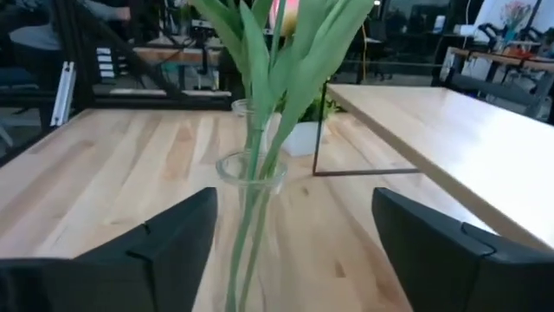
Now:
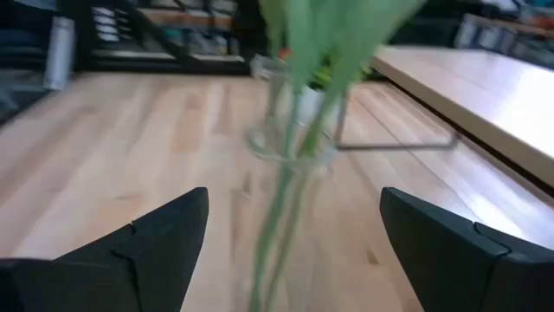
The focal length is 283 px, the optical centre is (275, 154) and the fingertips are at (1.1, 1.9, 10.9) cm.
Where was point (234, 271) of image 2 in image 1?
[214, 285]
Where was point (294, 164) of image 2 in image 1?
[258, 185]
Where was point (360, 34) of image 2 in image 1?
[300, 87]
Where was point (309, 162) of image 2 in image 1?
[269, 183]
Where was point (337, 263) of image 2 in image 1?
[307, 275]
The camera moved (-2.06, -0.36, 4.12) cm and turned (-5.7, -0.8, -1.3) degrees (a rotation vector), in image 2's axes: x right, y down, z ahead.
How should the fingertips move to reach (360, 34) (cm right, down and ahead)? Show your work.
In image 1: (300, 87)
Lens distortion: small
With the camera's turn undone = (300, 87) rotated by (5.7, 0.8, 1.3) degrees = (307, 57)
Disparity in x = 307 - 360 = -53 px
Pixels from centre = 307 - 275 = 32 px
Depth = (focal length * move right - pixels from centre * move ahead) / disparity = (283 * (-2.06) - 32 * 4.12) / (-53) = (-582.98 - 131.84) / (-53) = -714.82 / (-53) = 13.5 cm
Right of the camera = (x - centre x) * depth / focal length = (360 - 275) * 13.5 / 283 = 4.1 cm
Down from the camera = (y - centre y) * depth / focal length = (34 - 154) * 13.5 / 283 = -5.7 cm
Offset = (right, down, depth) - fingertips = (4.1, -5.7, 13.5) - (1.1, 1.9, 10.9) = (3.0, -7.6, 2.6) cm
Between the fingers? no
